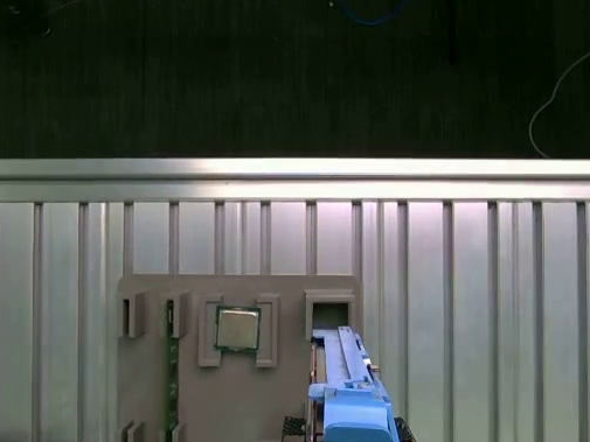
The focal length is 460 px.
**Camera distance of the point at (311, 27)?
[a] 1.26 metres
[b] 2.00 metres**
a

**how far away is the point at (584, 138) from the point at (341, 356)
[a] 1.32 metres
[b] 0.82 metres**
a

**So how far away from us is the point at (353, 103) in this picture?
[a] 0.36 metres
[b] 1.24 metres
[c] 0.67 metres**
b

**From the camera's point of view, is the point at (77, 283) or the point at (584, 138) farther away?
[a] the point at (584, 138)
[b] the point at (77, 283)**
a

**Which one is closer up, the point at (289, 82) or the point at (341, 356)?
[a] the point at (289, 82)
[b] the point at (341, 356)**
b

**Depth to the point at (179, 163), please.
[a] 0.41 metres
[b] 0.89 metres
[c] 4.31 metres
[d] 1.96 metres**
a

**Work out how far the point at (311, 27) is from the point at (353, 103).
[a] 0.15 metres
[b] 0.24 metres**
b

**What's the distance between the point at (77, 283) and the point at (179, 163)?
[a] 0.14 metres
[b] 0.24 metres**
a

